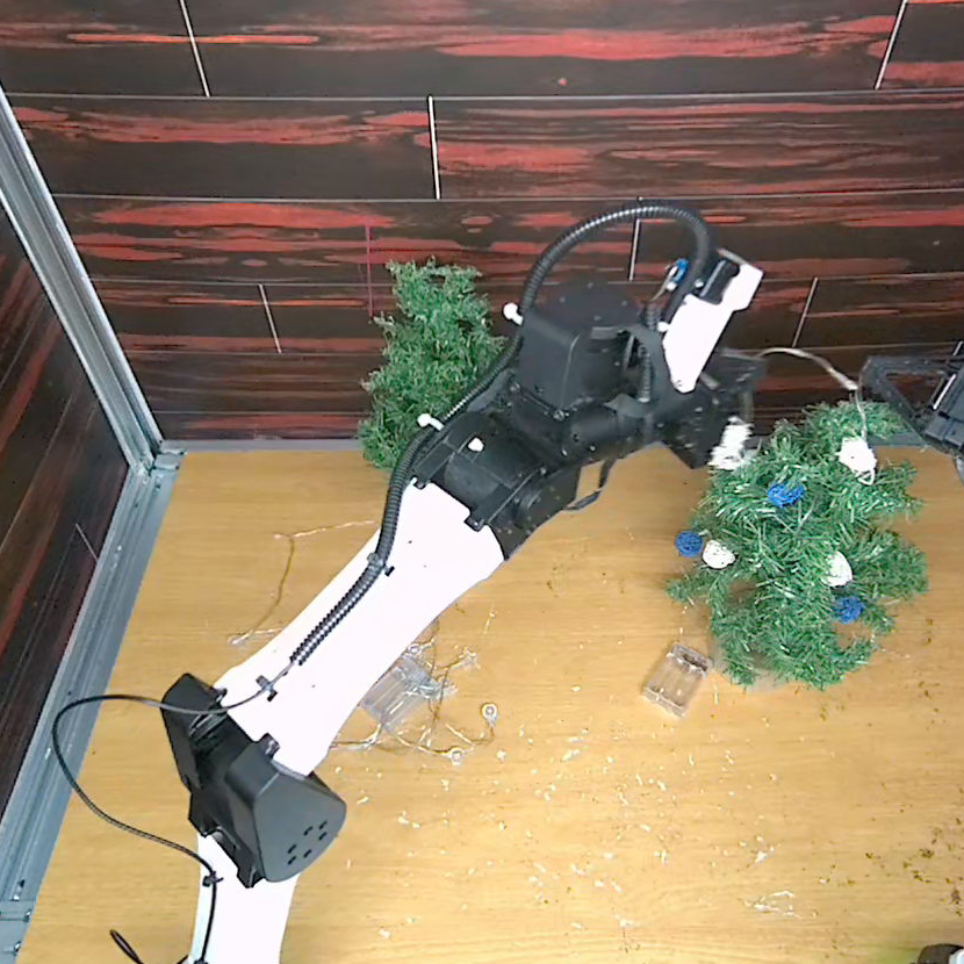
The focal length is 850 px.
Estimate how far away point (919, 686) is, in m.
0.983
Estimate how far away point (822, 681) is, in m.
0.842
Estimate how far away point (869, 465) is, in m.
0.712
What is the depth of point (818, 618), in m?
0.819
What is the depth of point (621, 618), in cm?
105.1
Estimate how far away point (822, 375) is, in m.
0.646
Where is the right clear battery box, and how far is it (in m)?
(678, 671), 0.984 m
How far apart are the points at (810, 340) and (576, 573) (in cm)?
43.0
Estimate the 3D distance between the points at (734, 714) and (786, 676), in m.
0.125
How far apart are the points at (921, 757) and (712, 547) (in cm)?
34.9
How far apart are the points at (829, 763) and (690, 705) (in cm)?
15.8
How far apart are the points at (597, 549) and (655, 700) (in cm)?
22.7
